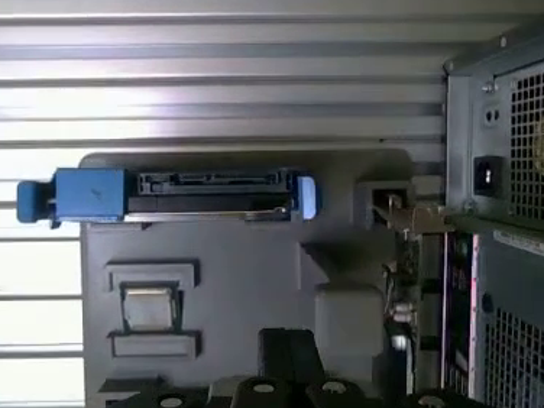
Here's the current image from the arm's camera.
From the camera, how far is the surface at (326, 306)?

9.4 in

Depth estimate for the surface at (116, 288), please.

14.1 in

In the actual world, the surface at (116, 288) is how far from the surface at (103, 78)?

5.3 in

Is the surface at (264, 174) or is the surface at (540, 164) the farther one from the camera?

The surface at (540, 164)

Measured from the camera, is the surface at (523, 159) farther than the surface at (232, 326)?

No

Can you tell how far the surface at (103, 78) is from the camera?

14.3 in

